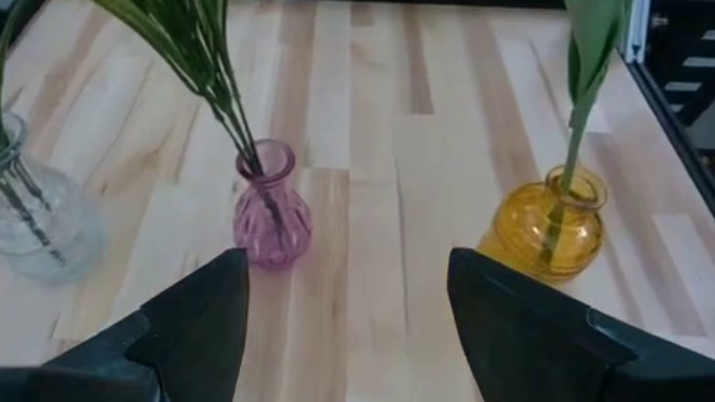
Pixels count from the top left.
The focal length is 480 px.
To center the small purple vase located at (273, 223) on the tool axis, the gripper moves 3.4 centimetres left and 8.5 centimetres down.
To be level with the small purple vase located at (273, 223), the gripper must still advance 21.8 centimetres.
